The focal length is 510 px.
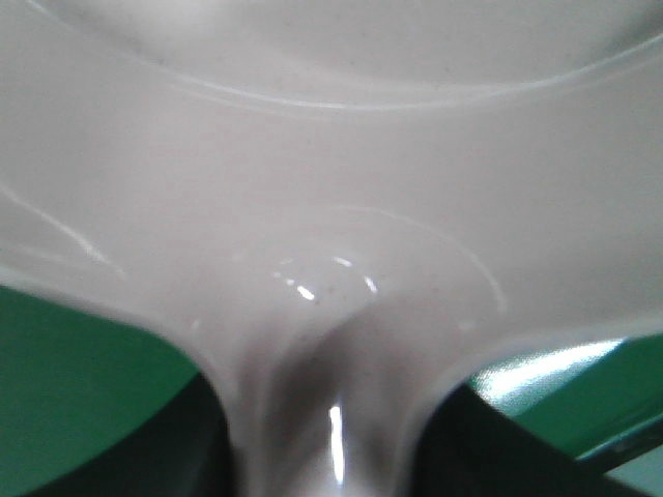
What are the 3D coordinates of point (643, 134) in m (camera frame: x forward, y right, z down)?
(0.116, 0.074, -0.021)

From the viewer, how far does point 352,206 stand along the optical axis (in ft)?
0.386

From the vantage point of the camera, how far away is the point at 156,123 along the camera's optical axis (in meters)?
0.117

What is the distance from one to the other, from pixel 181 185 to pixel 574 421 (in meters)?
0.200

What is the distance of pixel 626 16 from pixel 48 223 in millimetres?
134

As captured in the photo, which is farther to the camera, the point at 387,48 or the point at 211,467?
the point at 387,48

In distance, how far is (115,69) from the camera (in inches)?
4.53

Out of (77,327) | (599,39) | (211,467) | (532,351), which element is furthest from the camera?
(77,327)

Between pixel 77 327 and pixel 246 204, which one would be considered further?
pixel 77 327

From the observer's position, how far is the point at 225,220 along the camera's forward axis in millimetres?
115

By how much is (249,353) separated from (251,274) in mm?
17

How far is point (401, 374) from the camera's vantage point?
0.107 meters

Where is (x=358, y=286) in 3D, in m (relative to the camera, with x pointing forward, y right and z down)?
(0.112, 0.009, 0.013)

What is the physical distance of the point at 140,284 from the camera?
11.9cm

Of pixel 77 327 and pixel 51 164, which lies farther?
pixel 77 327

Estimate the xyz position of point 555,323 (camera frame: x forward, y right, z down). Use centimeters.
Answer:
(13.8, 6.4, 2.6)

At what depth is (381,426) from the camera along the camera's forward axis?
0.242 ft

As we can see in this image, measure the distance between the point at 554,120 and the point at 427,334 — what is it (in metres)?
0.057

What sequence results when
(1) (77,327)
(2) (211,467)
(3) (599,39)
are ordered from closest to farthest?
(2) (211,467), (3) (599,39), (1) (77,327)

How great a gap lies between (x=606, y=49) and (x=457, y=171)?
4.0 centimetres

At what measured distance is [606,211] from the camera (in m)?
0.112

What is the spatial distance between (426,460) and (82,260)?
91 mm

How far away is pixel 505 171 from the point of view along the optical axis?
118mm
